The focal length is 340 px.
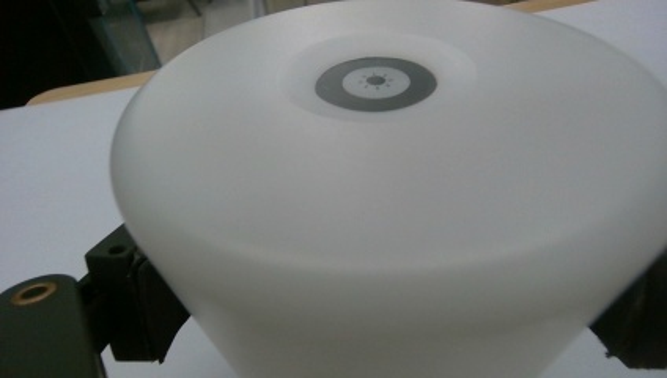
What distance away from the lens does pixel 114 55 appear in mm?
1230

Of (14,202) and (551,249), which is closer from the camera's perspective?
(551,249)

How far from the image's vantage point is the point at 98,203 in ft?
0.724

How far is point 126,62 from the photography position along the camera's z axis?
4.418 ft

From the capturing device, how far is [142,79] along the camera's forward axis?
0.394m

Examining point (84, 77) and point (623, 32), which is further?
point (84, 77)

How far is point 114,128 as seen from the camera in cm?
28.8

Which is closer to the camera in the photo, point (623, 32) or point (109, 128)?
point (109, 128)

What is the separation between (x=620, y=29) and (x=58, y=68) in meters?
1.345

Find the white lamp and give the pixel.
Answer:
[378, 213]

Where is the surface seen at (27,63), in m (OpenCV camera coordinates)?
(-0.897, -0.368, 0.996)

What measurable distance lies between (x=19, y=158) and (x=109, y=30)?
1257 mm

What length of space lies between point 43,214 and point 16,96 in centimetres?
115.9

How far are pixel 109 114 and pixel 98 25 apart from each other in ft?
3.685

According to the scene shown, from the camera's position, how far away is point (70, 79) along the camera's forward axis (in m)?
1.068

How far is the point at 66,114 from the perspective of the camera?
31.4cm

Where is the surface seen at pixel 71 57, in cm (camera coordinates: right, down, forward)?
(-80.4, -40.4, 104.1)

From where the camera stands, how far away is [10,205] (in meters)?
0.227
